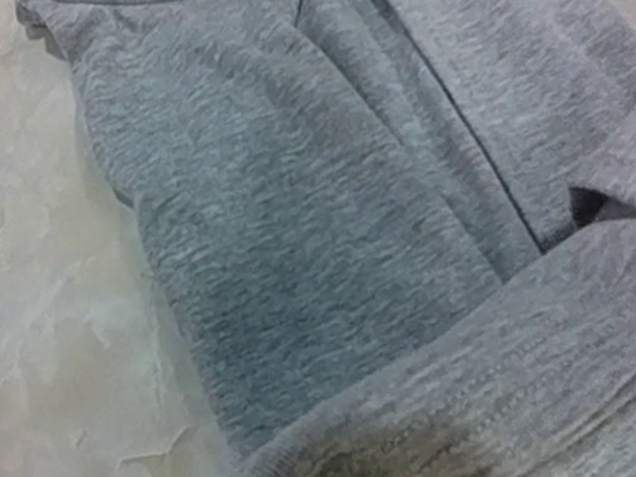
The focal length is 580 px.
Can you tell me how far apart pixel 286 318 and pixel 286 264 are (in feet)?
0.056

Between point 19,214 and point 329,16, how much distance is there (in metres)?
0.146

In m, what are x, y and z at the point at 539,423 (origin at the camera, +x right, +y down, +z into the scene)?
(0.049, 0.040, 0.118)

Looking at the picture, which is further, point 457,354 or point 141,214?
point 141,214

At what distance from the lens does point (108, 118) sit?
0.675 ft

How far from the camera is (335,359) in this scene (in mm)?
175

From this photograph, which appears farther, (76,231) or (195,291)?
(76,231)

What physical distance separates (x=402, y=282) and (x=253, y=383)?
55 mm

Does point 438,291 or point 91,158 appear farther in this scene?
point 91,158

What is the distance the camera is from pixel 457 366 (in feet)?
0.388

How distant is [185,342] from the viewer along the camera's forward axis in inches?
7.43

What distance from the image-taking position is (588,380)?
12.0 centimetres

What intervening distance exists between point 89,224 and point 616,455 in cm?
19.0

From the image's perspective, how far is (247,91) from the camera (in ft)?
0.658

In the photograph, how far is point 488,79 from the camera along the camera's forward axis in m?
0.198

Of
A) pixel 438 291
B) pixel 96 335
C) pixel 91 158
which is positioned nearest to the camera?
pixel 438 291

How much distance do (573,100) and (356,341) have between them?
0.372ft

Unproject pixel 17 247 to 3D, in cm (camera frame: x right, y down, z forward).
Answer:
(-11.8, 0.3, 20.9)

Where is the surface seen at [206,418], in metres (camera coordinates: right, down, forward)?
(-0.036, 0.058, 0.179)

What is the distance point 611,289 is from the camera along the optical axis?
0.126 metres

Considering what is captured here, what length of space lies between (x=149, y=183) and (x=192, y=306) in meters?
0.043

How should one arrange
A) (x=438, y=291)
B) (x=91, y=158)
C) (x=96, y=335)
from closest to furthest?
(x=438, y=291), (x=96, y=335), (x=91, y=158)

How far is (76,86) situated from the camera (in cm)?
23.0
